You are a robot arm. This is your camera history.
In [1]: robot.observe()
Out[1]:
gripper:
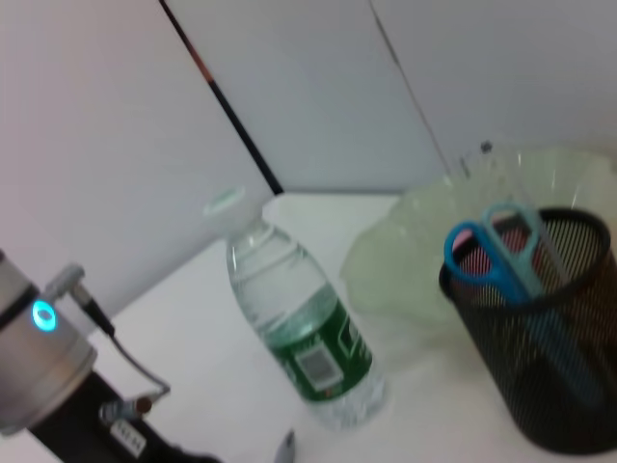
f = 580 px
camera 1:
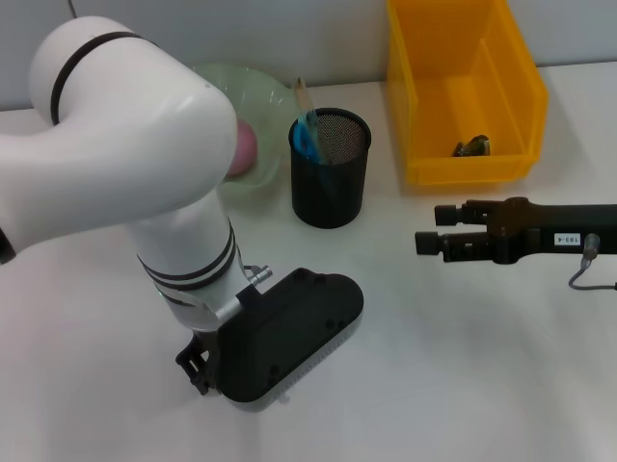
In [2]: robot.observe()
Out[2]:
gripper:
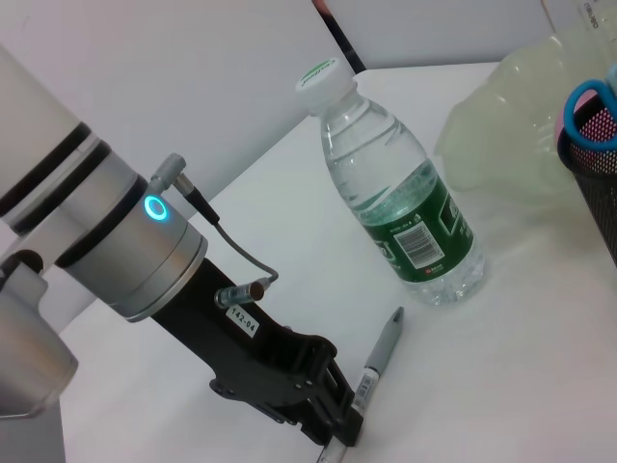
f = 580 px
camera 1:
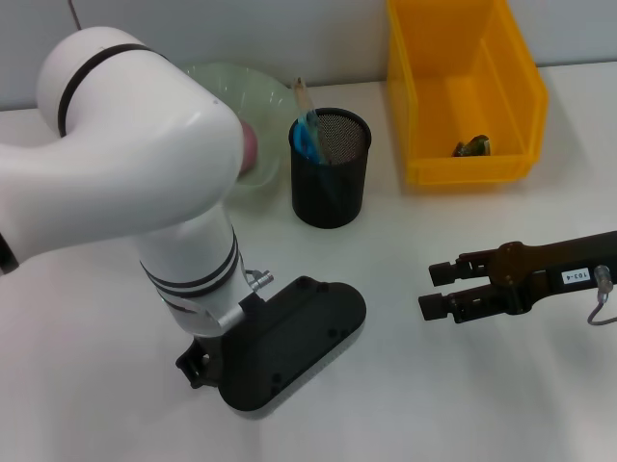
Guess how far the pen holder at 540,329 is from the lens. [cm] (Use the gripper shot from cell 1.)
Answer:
about 26.8 cm
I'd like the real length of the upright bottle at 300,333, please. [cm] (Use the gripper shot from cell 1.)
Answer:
about 17.8 cm
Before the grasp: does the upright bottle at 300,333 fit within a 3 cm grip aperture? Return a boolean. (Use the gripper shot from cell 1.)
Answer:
false
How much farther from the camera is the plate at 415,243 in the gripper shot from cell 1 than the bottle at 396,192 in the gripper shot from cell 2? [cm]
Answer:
17.2 cm
